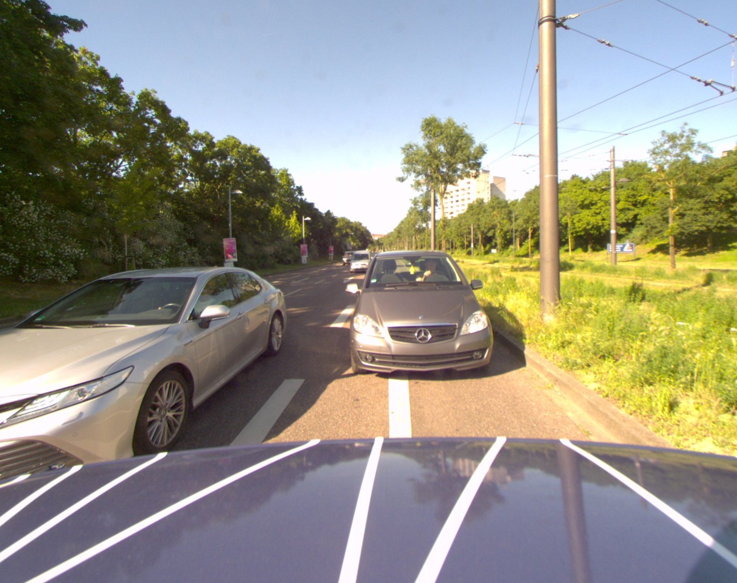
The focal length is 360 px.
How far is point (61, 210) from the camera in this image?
60.7ft

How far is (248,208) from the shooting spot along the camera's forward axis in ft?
116

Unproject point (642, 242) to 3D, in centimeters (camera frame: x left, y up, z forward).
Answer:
(-3373, 607, 4297)

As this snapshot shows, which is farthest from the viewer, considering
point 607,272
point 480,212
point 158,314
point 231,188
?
point 480,212

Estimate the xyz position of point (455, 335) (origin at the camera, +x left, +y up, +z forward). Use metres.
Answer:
(-1.00, -0.49, 4.18)

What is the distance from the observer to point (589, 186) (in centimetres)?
4703

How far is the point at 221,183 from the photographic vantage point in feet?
106

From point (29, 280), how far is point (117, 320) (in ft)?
47.6

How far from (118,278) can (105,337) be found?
61.6 ft

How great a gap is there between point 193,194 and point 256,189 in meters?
7.89

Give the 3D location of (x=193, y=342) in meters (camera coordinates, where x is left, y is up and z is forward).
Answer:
(1.70, -0.48, 3.65)

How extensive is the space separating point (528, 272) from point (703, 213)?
2206 centimetres

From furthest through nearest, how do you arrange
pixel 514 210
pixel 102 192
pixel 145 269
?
pixel 514 210, pixel 102 192, pixel 145 269

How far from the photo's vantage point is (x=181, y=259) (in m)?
23.9

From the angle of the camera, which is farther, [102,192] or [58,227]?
[102,192]

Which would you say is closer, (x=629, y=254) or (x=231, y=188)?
(x=231, y=188)

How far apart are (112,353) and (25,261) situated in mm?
16502

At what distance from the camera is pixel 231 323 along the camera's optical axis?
4.37 meters

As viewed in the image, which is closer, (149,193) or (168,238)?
(149,193)

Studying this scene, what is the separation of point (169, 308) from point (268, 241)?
118 feet

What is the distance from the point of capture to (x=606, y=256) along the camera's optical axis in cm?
4474

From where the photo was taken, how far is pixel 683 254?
3526 centimetres

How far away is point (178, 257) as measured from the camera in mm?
22725
